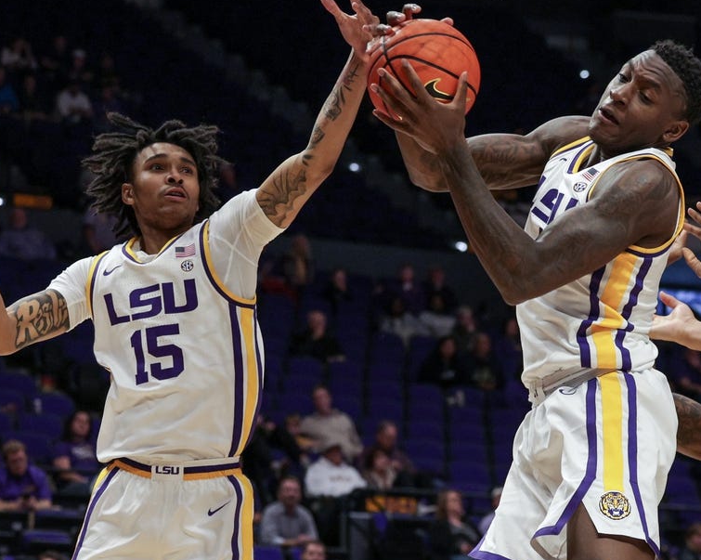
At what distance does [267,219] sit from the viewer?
16.9ft

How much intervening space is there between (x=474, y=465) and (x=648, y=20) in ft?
38.8

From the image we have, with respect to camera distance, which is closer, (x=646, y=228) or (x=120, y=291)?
(x=646, y=228)

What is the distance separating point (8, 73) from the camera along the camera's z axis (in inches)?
760

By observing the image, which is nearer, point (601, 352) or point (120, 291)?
point (601, 352)

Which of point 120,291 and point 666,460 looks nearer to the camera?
point 666,460

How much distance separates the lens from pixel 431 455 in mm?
15599

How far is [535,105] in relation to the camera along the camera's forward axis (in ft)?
75.4

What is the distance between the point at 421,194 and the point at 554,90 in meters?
3.11

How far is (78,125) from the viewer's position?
18.8 metres

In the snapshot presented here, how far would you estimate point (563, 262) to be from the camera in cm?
414

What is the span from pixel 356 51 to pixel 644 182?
1.05m

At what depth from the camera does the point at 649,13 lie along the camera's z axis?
25011mm

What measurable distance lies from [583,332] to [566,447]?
352 millimetres

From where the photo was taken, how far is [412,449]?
15.6 metres

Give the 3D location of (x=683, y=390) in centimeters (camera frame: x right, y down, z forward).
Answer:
(373, 124, 1711)

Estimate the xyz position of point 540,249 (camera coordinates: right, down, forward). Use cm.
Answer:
(51, -8, 413)

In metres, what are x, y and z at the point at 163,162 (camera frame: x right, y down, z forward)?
(-0.66, -0.42, 5.45)

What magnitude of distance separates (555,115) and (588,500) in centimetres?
1861

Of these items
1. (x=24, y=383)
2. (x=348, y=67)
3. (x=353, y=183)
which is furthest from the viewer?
(x=353, y=183)

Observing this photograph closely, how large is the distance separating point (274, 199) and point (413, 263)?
50.1 ft

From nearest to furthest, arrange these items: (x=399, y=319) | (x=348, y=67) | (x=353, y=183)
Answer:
(x=348, y=67), (x=399, y=319), (x=353, y=183)

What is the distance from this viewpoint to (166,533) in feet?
16.3
